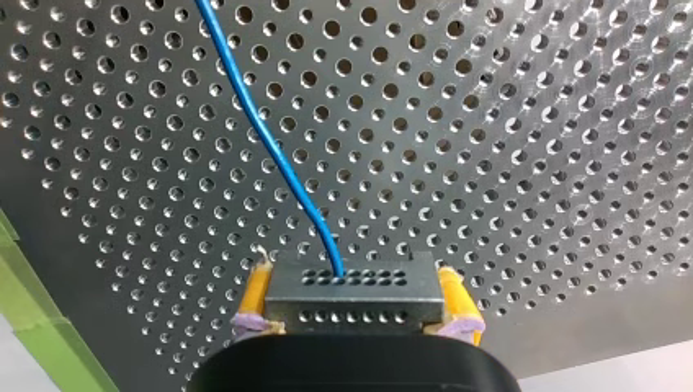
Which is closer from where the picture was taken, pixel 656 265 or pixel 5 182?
pixel 5 182

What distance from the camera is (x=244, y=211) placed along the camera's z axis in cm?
30.5

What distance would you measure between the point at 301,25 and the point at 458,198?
0.135m

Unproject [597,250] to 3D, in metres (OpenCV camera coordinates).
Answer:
(0.161, 0.026, 0.319)

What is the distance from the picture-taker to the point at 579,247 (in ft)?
1.036

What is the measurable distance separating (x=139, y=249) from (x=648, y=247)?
32.7cm

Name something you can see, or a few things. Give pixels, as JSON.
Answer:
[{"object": "connector", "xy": [353, 281]}, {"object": "blue cable", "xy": [277, 155]}]

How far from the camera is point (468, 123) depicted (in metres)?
0.278

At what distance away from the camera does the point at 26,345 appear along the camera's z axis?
35.8 centimetres

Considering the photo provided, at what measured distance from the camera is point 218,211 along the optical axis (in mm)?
307

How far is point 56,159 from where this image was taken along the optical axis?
0.292m

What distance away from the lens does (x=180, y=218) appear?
30.7 cm

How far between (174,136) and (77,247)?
106 millimetres

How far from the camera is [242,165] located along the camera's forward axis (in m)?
0.290

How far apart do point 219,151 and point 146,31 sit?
0.072m

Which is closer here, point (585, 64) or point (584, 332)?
point (585, 64)

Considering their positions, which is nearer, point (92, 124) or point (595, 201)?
point (92, 124)

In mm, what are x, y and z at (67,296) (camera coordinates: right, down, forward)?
(-191, 59, 337)
